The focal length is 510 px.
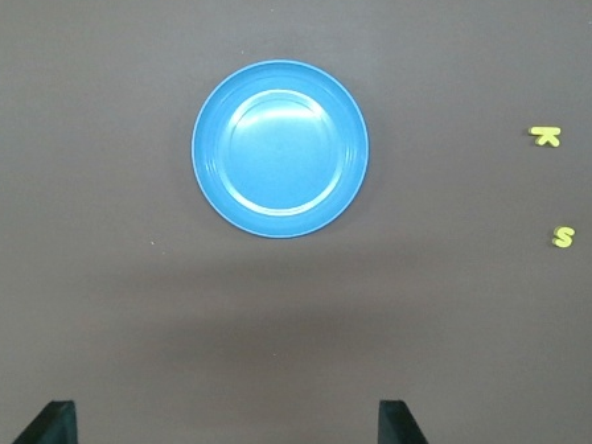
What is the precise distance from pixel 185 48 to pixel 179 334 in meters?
0.34

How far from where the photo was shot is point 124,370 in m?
0.63

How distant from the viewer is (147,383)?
0.63m

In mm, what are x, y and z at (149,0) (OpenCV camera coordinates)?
(-166, -251, 566)

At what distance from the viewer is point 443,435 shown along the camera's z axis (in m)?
0.66

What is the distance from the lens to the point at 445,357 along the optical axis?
0.64 meters

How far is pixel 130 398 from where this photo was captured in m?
0.63

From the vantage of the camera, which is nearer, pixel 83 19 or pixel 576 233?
pixel 83 19

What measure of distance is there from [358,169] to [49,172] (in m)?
0.36

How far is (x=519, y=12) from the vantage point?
0.59m

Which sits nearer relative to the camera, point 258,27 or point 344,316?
point 258,27

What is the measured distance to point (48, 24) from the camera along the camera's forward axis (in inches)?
22.20

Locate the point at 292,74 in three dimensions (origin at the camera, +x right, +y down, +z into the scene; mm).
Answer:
(-5, -165, 572)

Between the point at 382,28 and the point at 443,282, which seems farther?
the point at 443,282

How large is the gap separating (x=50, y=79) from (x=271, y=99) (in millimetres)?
258

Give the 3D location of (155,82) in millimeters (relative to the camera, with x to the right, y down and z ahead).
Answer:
(-163, -161, 579)

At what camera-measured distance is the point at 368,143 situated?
60.0 cm

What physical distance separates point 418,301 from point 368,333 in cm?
7.2

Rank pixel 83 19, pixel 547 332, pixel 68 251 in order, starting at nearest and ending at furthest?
pixel 83 19 < pixel 68 251 < pixel 547 332

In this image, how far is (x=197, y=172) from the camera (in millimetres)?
574

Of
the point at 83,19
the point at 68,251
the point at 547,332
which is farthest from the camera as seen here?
the point at 547,332

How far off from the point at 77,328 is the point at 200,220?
0.678 feet

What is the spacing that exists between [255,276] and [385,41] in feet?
1.02
